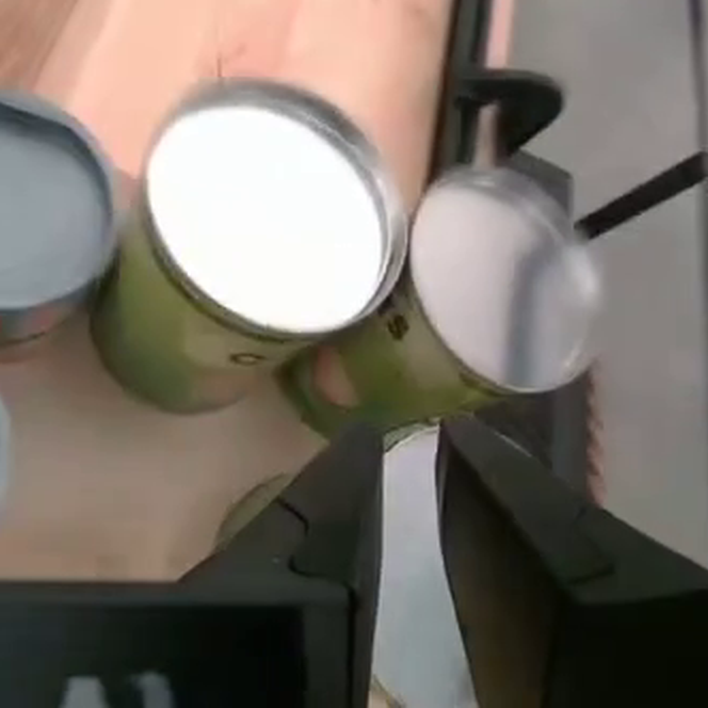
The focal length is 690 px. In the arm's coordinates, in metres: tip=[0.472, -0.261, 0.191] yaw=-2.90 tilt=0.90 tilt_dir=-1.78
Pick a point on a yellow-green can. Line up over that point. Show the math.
Yellow-green can: pixel (261, 259)
Going straight down, the gripper lands at: (156, 549)
Offset right in the picture ~ -0.007 m (measured parallel to the ground, though from here the point appears right of the landing spot)
Offset up in the picture ~ 0.059 m
Picture right, in the arm's axes = (cos(yaw), sin(yaw)) = (cos(-2.90), sin(-2.90)) = (-0.971, -0.239)
Picture up, in the arm's axes = (-sin(yaw), cos(yaw)) = (0.239, -0.971)
Move = offset right * picture right + offset up * picture up = -0.007 * (-0.971, -0.239) + 0.059 * (0.239, -0.971) = (0.021, -0.056) m
Goal = tip + move = (0.472, -0.261) + (0.021, -0.056) = (0.493, -0.317) m
Distance to move = sqrt(0.021**2 + (-0.056)**2) = 0.060 m
Lined up already (within 0.02 m)? 0.060 >= 0.02, so no
